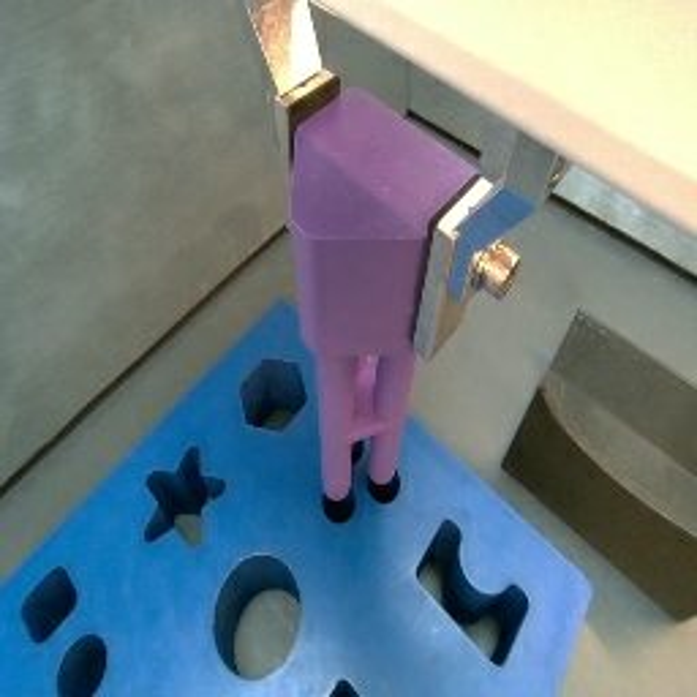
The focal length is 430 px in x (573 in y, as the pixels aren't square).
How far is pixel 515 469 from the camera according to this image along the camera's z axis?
11.28 inches

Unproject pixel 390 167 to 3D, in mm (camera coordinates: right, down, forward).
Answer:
(15, -40, 123)

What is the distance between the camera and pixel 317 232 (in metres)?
0.114

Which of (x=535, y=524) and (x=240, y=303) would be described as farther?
(x=240, y=303)

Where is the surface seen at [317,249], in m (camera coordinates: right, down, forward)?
(-0.006, -0.021, 0.115)

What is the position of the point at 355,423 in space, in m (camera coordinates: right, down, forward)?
(0.006, 0.023, 0.180)

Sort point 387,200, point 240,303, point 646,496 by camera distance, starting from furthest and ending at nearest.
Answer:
point 240,303
point 646,496
point 387,200

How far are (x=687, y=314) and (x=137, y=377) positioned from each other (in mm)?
456

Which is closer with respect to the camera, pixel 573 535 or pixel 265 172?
pixel 573 535

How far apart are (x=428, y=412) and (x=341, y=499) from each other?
10.8 cm

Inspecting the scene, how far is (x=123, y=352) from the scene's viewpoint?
1.063 feet

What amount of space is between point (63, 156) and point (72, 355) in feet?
0.334

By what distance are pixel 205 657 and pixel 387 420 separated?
121 millimetres

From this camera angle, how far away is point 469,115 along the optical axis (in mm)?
482

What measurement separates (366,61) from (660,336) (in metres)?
0.333

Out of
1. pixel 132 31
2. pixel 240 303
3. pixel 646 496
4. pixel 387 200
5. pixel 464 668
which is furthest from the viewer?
pixel 240 303

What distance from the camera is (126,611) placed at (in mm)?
208

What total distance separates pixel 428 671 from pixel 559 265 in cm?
30.1

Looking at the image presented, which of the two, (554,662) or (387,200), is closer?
(387,200)

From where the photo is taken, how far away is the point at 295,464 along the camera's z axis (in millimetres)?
244

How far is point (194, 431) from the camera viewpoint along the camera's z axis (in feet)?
0.836

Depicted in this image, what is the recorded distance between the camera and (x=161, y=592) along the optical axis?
21.2 centimetres

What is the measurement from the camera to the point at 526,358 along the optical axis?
33.9 centimetres
